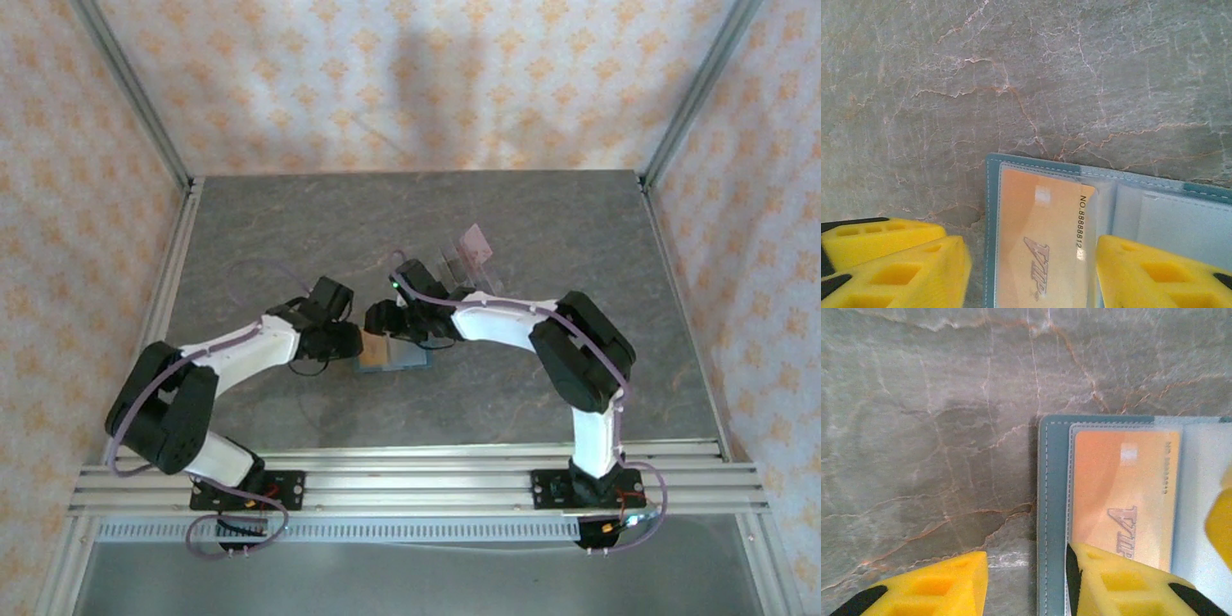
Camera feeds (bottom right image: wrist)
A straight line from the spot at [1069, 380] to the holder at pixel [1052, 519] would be 6.4 cm long.
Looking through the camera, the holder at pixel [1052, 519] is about 11.7 cm away.
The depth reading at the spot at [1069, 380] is 11.3 cm.
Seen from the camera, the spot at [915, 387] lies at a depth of 9.9 cm.
